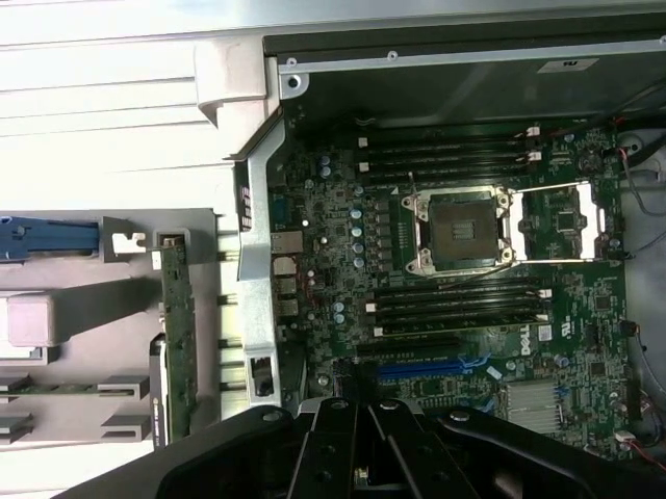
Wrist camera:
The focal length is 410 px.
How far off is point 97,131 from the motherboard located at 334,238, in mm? ~235 mm
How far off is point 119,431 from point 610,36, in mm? ~443 mm
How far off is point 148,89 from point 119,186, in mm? ~91 mm
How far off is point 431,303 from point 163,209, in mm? ~249 mm
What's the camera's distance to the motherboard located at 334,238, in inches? ~13.8 in
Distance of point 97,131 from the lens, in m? ~0.366 m
